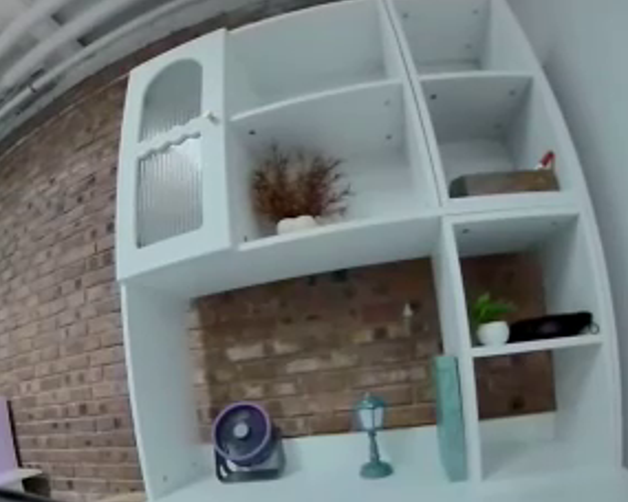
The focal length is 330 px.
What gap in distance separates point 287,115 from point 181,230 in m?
0.348

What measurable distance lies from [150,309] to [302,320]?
15.93 inches

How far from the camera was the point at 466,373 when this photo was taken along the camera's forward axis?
51.4 cm

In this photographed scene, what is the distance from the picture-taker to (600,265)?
1.687 ft

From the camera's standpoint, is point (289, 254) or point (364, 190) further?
point (364, 190)

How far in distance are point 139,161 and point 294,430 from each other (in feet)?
2.664

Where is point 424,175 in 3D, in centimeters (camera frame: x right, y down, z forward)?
(21.3, -15.7, 66.6)

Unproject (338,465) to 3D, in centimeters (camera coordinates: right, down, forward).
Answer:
(5.7, 51.7, 69.0)

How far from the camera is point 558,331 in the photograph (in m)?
0.526

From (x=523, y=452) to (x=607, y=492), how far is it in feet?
0.806

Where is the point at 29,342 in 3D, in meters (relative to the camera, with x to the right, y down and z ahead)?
(-1.196, 0.286, 1.132)

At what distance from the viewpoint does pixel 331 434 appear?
28.77 inches

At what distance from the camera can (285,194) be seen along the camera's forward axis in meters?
0.822

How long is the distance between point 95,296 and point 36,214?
0.608 meters

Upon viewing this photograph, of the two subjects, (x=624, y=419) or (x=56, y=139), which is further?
(x=56, y=139)

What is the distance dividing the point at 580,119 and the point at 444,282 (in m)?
0.597

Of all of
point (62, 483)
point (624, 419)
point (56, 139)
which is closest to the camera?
point (624, 419)

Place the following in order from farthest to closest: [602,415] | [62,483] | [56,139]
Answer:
[56,139] > [62,483] > [602,415]

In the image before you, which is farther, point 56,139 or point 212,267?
point 56,139

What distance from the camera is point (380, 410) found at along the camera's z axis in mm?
633

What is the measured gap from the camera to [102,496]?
2.847 feet

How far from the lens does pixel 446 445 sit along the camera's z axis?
53.5 centimetres

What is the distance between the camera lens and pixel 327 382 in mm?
851
